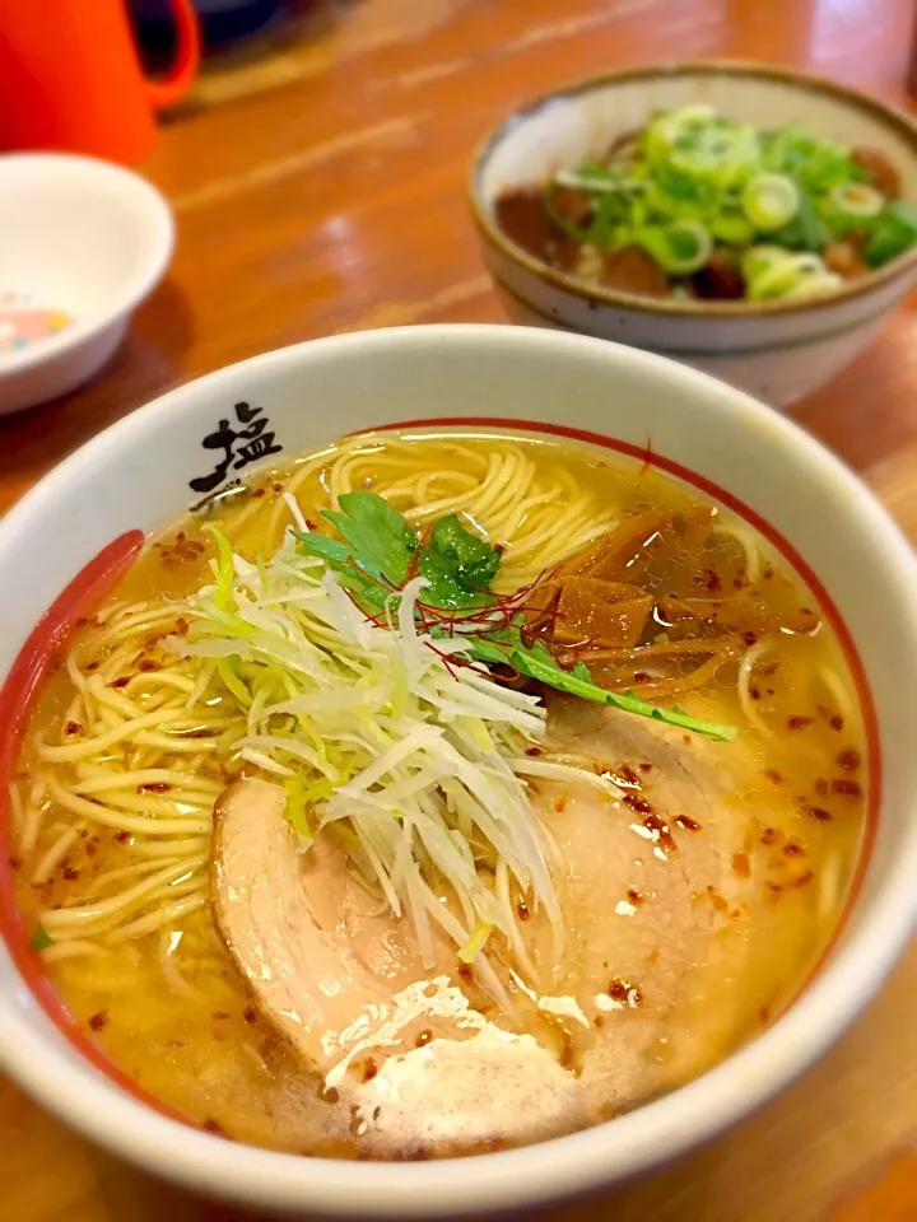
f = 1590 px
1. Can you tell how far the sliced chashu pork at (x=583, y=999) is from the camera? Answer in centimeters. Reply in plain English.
From the lens, the sliced chashu pork at (x=583, y=999) is about 31.7 cm away.
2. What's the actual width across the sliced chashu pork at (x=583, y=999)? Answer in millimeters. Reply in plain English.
A grasp on the sliced chashu pork at (x=583, y=999) requires a jaw opening of about 87 mm.
